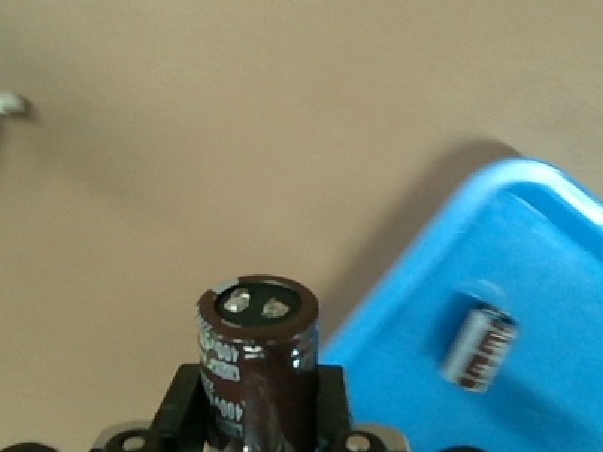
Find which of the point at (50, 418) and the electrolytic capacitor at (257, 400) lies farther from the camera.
point at (50, 418)
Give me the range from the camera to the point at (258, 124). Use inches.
13.2
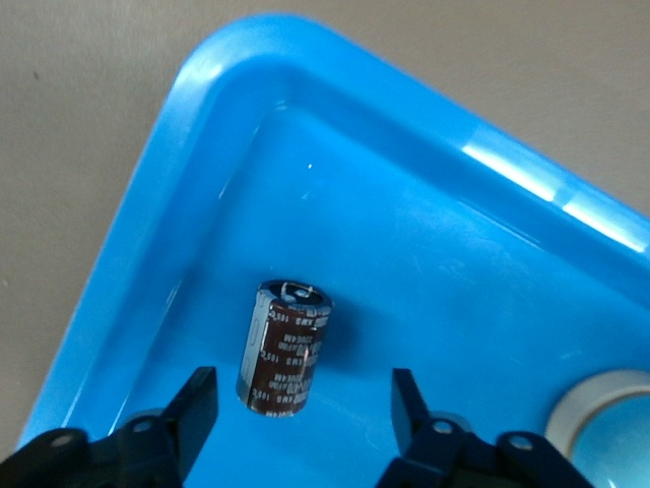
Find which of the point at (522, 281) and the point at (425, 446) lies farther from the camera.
point at (522, 281)
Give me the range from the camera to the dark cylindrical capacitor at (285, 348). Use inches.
5.6
